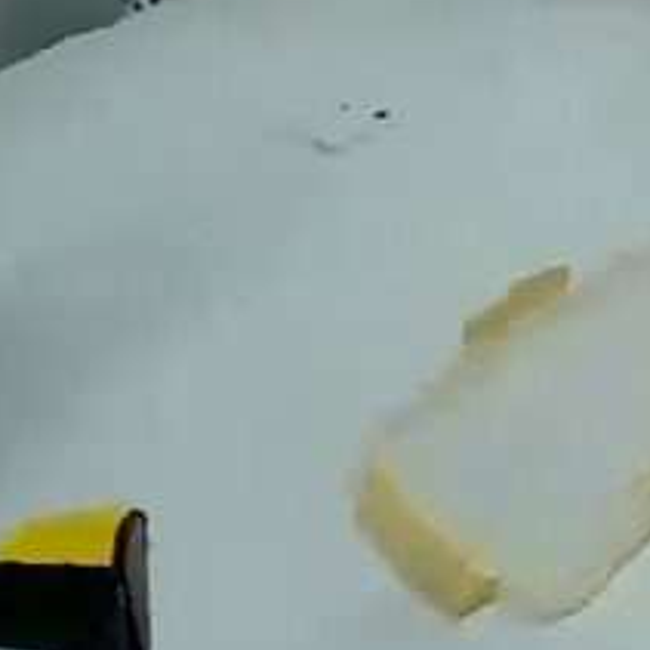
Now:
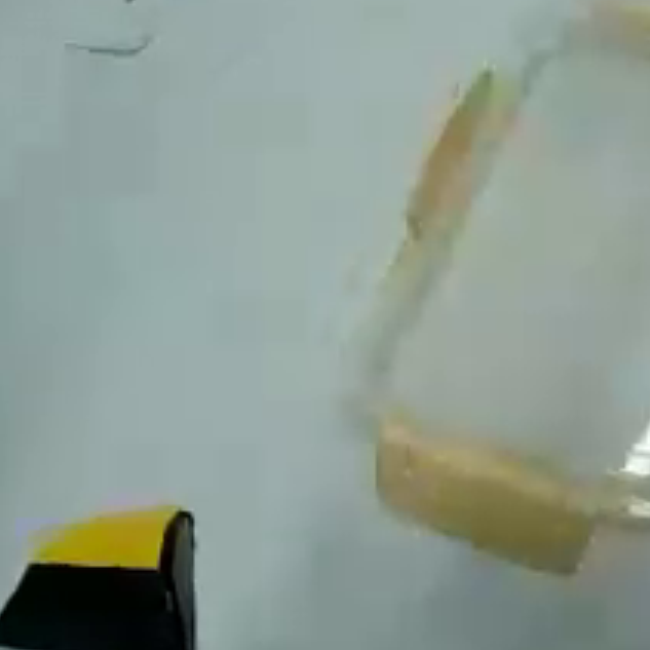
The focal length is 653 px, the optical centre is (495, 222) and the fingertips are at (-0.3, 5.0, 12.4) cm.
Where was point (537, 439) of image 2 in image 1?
[480, 520]
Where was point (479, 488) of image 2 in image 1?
[422, 533]
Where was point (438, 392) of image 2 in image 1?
[426, 463]
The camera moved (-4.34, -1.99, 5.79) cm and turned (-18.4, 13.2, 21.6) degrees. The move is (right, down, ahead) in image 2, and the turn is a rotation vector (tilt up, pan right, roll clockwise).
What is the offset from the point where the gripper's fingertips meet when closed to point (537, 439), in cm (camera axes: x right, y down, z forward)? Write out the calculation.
Match in image 1: (480, 520)
Lens distortion: large, but it has little effect on this depth
With the camera's turn undone = (480, 520) rotated by (18.4, -13.2, -21.6) degrees = (403, 311)
Shift in x = 403 - 537 = -134 px
Pixels from centre = 403 - 495 = -92 px
Depth = (focal length * move right - pixels from centre * move ahead) / shift = (653 * (-4.34) - (-92) * 5.79) / (-134) = (-2834.02 - (-532.68)) / (-134) = -2301.34 / (-134) = 17.2 cm
Right of the camera ~ 1.1 cm
Down from the camera ~ 6.0 cm
From the fingertips = (right, down, depth) - fingertips = (1.1, 6.0, 17.2) - (-0.3, 5.0, 12.4) = (1.4, 1.0, 4.8) cm
Would closing now pinch that exact spot? no
